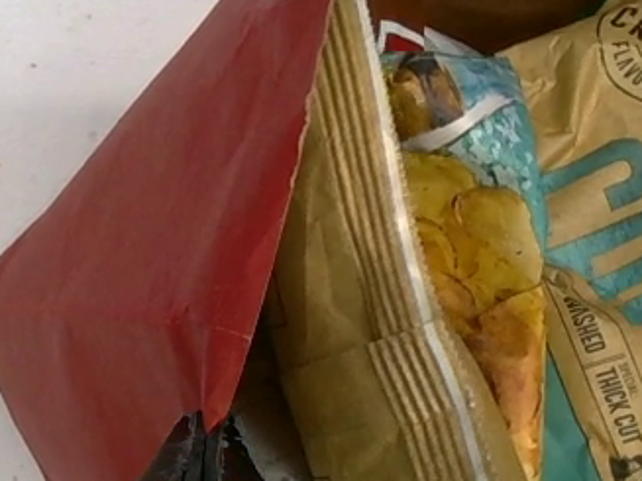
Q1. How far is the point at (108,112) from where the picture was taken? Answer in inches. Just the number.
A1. 15.7

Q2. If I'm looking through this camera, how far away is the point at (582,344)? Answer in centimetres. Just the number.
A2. 21.8

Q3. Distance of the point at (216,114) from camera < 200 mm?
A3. yes

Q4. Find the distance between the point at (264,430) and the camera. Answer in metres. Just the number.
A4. 0.176

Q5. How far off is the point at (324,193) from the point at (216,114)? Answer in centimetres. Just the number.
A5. 3.0

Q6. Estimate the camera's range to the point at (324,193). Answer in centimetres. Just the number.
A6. 16.3

